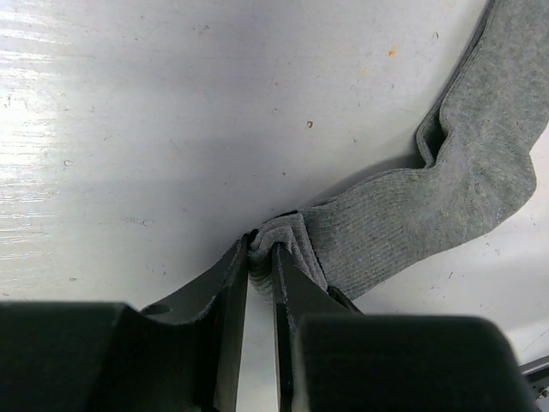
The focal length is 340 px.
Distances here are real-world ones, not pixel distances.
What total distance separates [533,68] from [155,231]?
19.4 cm

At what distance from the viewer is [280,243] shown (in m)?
0.14

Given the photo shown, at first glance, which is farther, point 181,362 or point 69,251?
point 69,251

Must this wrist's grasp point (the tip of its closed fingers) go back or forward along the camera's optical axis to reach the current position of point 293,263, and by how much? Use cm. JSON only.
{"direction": "back", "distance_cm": 3.5}

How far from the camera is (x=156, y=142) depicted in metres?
0.12

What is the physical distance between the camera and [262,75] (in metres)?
0.12

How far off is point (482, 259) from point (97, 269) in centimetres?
24.7

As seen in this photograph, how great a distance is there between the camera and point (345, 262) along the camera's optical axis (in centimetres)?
18.0

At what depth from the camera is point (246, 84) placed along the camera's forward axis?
0.12 meters

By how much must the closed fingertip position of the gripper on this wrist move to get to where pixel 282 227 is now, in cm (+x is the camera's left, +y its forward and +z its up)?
(-1.0, 0.2, 0.9)

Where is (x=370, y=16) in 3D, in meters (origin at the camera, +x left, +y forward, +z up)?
(-0.036, 0.122, 0.070)

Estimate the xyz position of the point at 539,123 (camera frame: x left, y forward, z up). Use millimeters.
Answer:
(-148, 185, 47)

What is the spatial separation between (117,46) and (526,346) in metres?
0.48

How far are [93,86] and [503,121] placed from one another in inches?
7.49

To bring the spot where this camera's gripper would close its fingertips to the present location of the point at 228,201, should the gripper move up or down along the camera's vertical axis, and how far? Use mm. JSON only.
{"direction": "up", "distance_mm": 21}

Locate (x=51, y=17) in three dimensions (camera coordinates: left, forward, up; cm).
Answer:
(6.0, 9.0, 5.1)

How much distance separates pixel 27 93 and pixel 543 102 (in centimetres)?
23.2

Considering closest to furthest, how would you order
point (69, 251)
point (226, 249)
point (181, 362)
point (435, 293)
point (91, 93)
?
point (181, 362) < point (91, 93) < point (69, 251) < point (226, 249) < point (435, 293)

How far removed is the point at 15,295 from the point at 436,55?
19.3 cm

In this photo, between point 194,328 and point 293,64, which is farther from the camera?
point 293,64

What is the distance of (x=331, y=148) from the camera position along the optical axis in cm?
14.4

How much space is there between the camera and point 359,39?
4.91 inches

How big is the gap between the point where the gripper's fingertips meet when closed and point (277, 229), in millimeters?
11

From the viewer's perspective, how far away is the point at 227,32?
0.352 ft

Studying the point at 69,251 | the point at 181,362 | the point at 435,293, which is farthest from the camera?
the point at 435,293

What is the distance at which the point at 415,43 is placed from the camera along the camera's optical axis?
0.13 m

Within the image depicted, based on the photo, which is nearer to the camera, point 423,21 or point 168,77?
point 168,77
